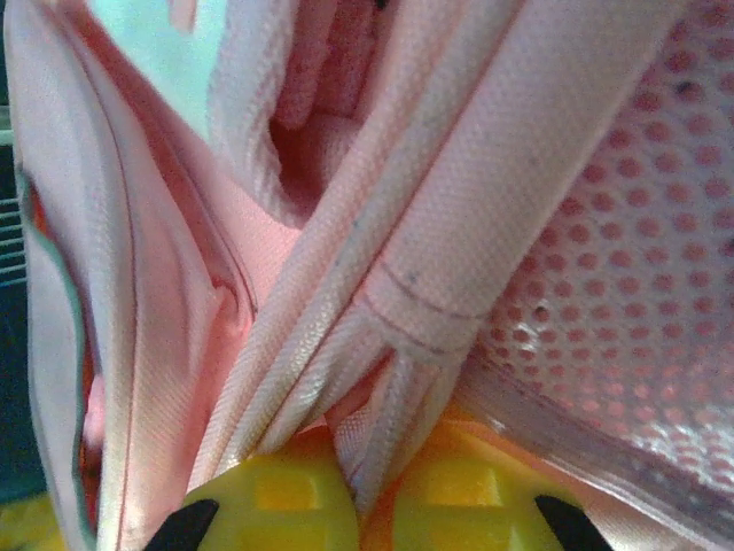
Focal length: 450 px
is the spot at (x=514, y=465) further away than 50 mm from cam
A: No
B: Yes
B
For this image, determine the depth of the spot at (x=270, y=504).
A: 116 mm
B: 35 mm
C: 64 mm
C
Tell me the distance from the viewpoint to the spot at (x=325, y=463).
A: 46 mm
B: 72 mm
B
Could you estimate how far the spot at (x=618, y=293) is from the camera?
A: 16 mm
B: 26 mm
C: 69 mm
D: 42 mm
C
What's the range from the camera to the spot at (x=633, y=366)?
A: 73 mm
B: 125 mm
A
